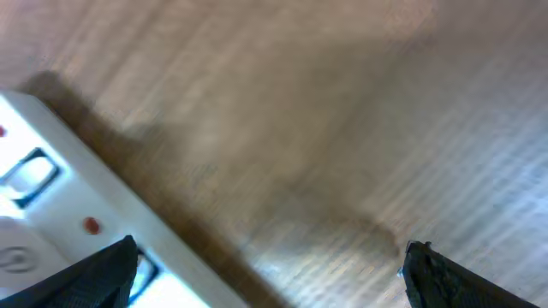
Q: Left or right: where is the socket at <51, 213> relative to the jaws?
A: Left
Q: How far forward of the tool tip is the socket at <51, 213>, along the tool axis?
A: 1.1 cm
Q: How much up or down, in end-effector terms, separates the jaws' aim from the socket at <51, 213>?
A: Up: 0.8 cm
